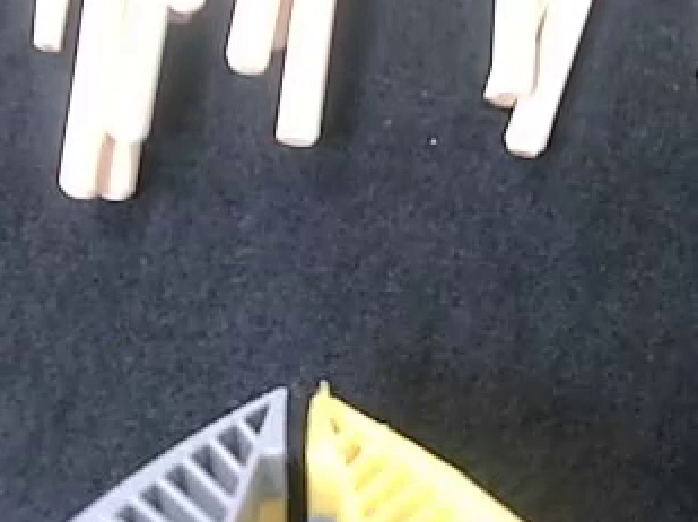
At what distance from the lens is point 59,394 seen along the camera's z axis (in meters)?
0.148

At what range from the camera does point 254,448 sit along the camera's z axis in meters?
0.118

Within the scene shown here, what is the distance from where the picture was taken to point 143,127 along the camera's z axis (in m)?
0.146

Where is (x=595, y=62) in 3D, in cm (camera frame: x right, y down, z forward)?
(3.6, -2.9, 14.9)

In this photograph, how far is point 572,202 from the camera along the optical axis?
147 millimetres

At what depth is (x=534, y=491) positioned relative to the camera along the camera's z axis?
141 mm

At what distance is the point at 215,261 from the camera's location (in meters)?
0.149

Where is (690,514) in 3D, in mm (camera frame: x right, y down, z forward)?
(46, 34, 139)

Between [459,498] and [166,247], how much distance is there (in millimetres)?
64

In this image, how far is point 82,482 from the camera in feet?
0.479

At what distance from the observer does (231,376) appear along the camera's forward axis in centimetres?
14.7

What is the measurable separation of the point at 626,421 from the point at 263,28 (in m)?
0.075

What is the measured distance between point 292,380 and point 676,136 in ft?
0.213

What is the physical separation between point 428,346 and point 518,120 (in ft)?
0.115

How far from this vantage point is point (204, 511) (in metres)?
0.110

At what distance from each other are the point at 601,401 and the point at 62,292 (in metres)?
0.079

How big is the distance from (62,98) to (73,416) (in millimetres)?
47

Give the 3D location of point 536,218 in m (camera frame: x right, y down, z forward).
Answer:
(0.027, -0.006, 0.147)
